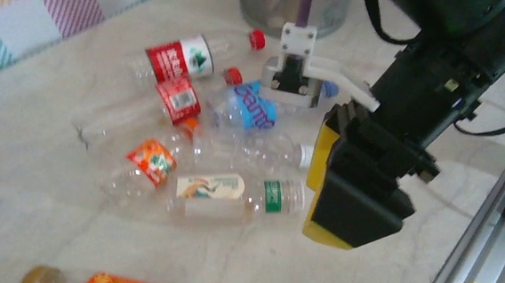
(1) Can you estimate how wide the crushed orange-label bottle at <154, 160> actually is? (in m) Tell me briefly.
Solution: Close to 0.050 m.
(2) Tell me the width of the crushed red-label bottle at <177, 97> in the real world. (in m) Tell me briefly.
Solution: Probably around 0.045 m.
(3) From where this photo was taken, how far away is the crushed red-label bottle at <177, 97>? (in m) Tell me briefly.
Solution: 0.479 m, roughly.
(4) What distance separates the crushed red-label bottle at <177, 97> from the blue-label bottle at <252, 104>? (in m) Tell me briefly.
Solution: Straight line: 0.107 m.
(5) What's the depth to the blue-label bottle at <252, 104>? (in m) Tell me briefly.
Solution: 0.465 m or so.
